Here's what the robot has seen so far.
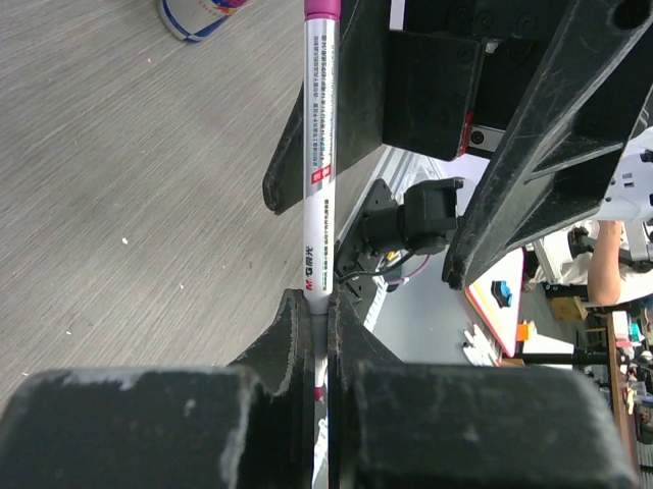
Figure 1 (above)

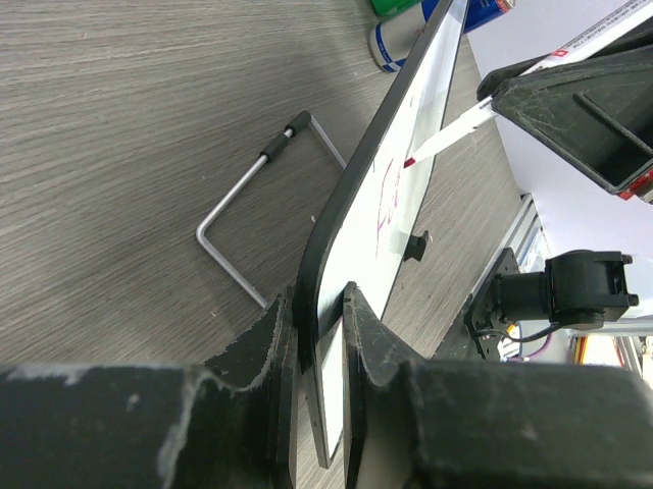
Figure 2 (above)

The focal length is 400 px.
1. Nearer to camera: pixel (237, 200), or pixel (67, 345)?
Pixel (67, 345).
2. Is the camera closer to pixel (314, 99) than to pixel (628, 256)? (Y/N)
Y.
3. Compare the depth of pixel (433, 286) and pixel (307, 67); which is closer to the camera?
Pixel (307, 67).
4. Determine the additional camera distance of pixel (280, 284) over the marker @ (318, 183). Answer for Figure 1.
32.2cm.
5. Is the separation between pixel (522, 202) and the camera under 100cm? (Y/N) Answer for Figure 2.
Y.
